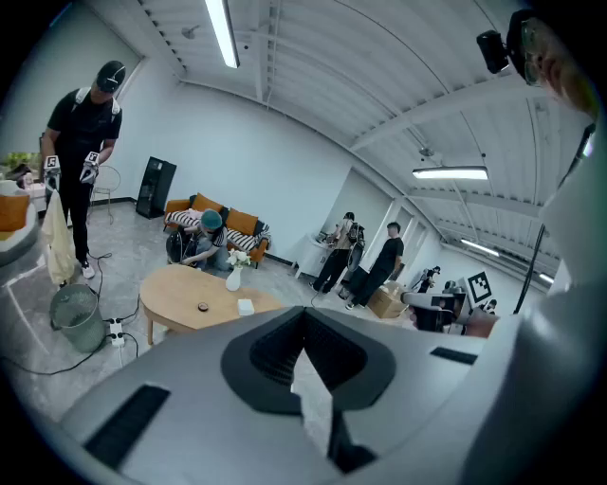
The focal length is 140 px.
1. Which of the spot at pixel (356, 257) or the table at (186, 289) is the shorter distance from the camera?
The table at (186, 289).
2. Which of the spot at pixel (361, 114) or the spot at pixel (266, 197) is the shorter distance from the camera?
The spot at pixel (361, 114).
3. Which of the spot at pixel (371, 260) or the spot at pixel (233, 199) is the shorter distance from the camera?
The spot at pixel (233, 199).
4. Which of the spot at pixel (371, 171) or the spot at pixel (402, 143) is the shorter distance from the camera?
The spot at pixel (402, 143).
